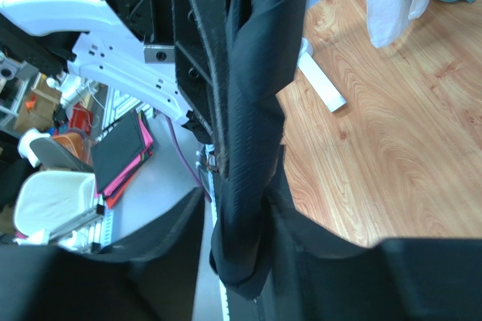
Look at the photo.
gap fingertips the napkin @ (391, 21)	42.6 cm
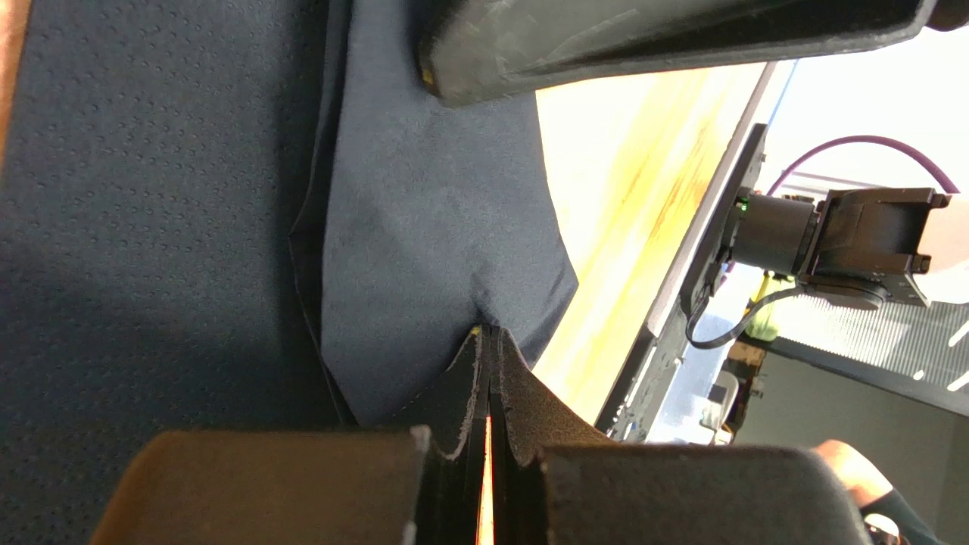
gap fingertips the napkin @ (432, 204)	5.3 cm
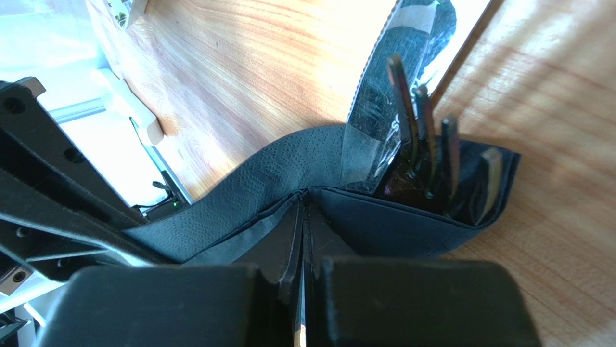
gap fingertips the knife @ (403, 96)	8.4 cm
